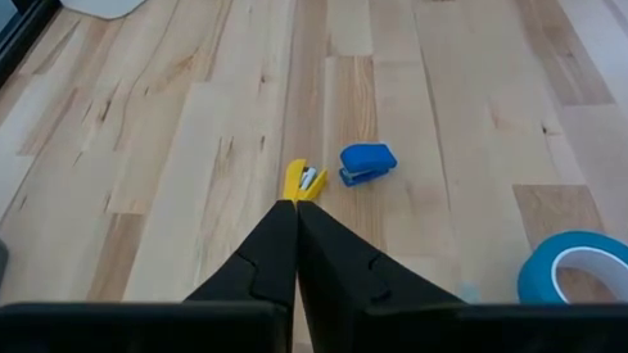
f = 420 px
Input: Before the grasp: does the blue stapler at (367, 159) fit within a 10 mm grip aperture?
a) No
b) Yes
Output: a
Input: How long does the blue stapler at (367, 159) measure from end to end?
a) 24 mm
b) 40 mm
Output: b
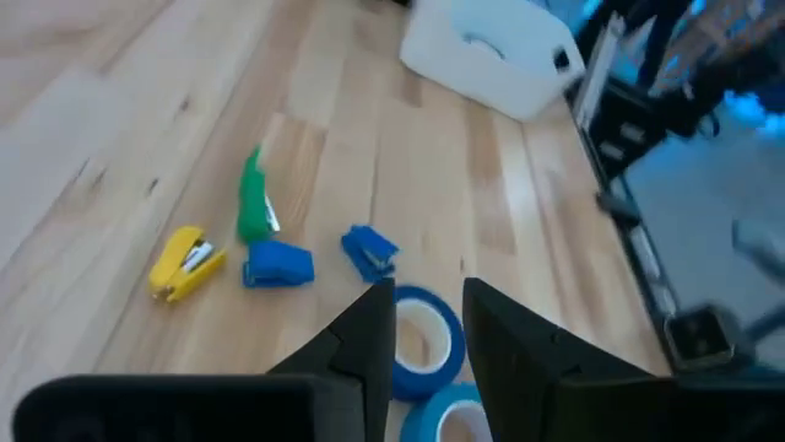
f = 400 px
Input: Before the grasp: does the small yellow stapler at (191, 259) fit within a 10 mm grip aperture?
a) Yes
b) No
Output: b
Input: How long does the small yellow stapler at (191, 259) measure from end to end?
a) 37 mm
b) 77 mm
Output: a
